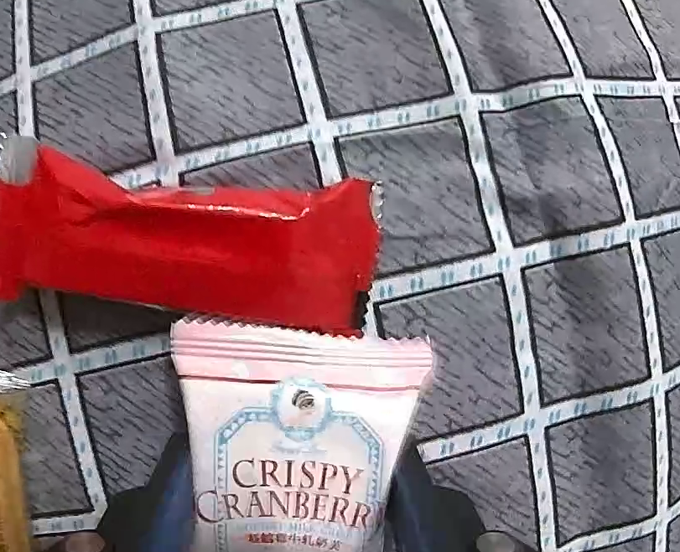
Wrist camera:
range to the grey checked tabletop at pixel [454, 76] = 13.0 centimetres
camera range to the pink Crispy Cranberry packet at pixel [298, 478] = 9.8 centimetres
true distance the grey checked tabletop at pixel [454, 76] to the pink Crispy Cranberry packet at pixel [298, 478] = 10.6 centimetres
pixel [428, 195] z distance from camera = 12.9 centimetres
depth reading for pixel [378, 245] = 12.7 centimetres
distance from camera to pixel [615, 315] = 13.1 centimetres
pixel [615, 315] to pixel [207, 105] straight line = 12.3 centimetres
